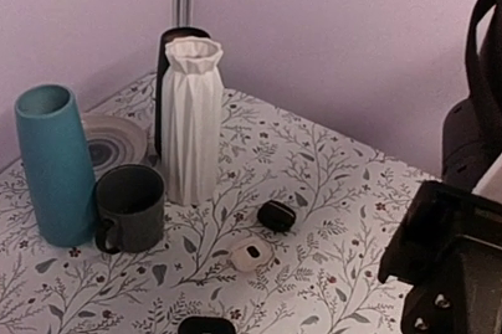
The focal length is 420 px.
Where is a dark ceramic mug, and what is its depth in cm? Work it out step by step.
Position in the image: (128, 194)
Endpoints: (130, 164), (130, 252)
Apparent size = 252 − 164 = 88 px
Actual size ≈ 11.7 cm
Distance from the camera = focal length × actual size / apparent size = 420 × 11.7 / 88 = 55.8 cm
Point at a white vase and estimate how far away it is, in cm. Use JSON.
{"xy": [193, 80], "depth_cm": 48.8}
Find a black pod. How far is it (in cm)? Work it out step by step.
Position in the image: (198, 333)
Endpoints: (178, 333), (235, 333)
Apparent size = 235 − 178 = 57 px
Actual size ≈ 6.6 cm
Distance from the camera = focal length × actual size / apparent size = 420 × 6.6 / 57 = 48.6 cm
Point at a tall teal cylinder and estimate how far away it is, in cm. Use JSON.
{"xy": [54, 150], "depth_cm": 43.6}
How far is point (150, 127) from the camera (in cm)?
75.6
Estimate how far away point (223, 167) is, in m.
0.701
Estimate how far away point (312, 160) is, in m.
0.737
